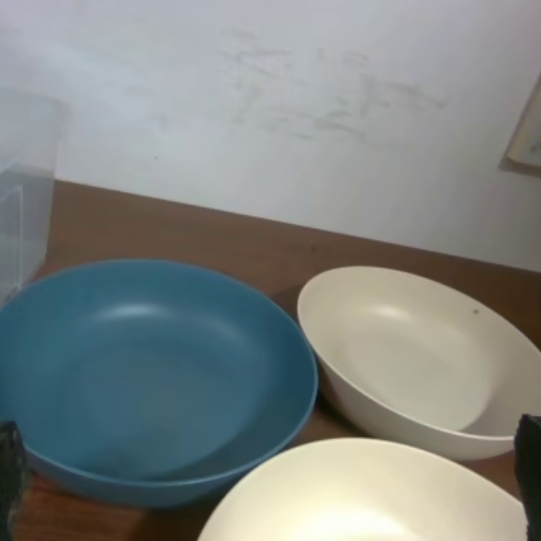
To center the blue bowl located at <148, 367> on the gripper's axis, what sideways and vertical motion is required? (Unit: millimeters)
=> left 79 mm / down 135 mm
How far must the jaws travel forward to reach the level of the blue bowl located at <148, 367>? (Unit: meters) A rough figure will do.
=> 0.21 m
